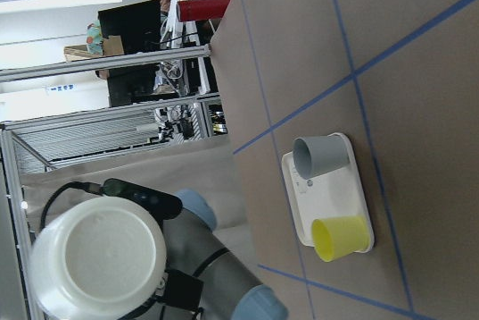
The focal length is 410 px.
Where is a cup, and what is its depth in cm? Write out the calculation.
Location: (342, 235)
Opposite edges: (314, 242), (367, 230)
Size in the image = √((367 − 314)² + (242 − 230)²) = 54 px
Actual size ≈ 9.4 cm
Depth = focal length × actual size ÷ size in the image = 410 × 9.4 ÷ 54 = 71.4 cm
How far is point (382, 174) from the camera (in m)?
0.662
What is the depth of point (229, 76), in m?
1.341
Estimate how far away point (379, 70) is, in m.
0.619
